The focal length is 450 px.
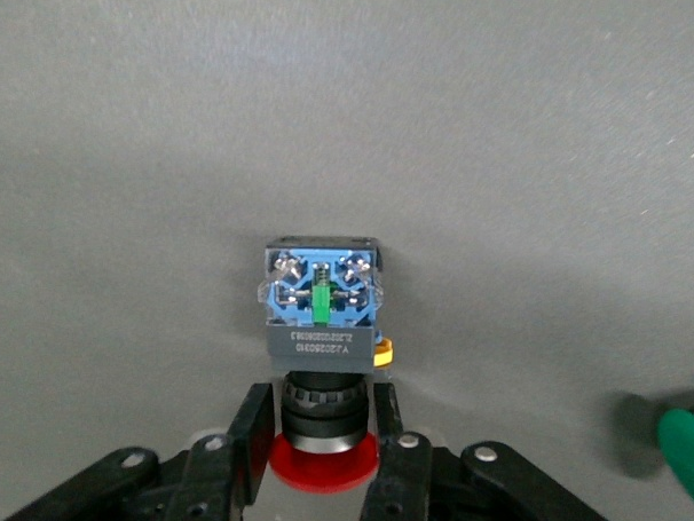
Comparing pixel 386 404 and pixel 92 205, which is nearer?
pixel 386 404

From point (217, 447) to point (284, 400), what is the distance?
0.03 metres

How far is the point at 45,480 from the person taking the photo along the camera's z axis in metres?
0.19

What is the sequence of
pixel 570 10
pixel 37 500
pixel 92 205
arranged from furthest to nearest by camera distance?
pixel 92 205, pixel 570 10, pixel 37 500

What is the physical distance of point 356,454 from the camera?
0.15m

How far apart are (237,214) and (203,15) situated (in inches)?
2.61

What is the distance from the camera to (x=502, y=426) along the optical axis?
172mm

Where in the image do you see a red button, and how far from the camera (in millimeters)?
[322,307], 134 millimeters

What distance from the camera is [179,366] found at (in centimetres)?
17.4

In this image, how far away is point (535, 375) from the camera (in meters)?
0.17

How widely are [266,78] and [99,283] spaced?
0.10 meters

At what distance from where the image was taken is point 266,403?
150 mm

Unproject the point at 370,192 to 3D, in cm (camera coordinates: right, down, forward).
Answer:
(0.8, -2.4, 15.5)

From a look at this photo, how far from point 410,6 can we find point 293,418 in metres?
0.14

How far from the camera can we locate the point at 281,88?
5.88 inches

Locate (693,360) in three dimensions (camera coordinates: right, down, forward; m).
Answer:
(0.128, 0.037, 0.161)

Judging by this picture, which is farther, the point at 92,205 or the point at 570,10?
the point at 92,205

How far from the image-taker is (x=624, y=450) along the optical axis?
0.17 metres
